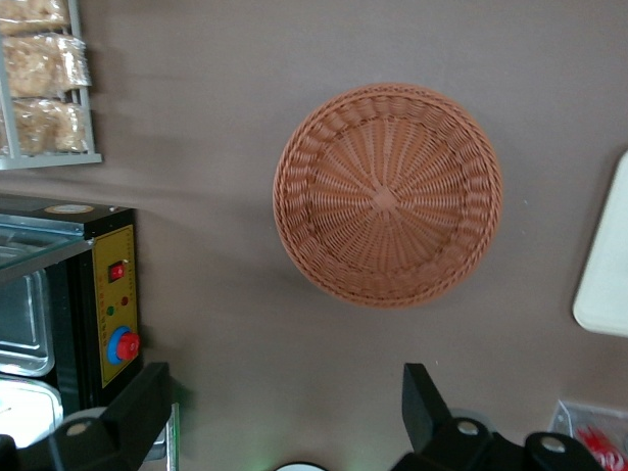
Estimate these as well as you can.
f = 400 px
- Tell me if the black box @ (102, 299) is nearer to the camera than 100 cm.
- yes
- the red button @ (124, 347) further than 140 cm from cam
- no
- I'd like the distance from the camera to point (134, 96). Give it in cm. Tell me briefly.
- 58.0 cm, roughly.
